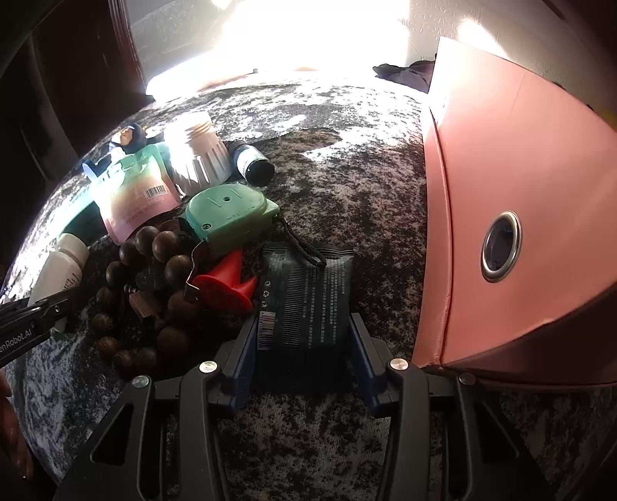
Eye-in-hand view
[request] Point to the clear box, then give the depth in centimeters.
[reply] Can't see any clear box
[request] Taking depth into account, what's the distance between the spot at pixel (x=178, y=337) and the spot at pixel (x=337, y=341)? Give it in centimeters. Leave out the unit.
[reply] 8.0
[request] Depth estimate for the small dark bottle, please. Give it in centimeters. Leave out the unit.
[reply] 16.8
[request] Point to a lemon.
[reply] Not in frame
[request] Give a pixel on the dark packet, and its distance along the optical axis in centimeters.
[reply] (x=309, y=301), 12.2cm
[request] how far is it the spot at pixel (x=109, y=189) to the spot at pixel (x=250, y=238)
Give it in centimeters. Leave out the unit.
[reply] 13.9
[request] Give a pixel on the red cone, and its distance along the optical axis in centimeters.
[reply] (x=228, y=281), 11.8cm
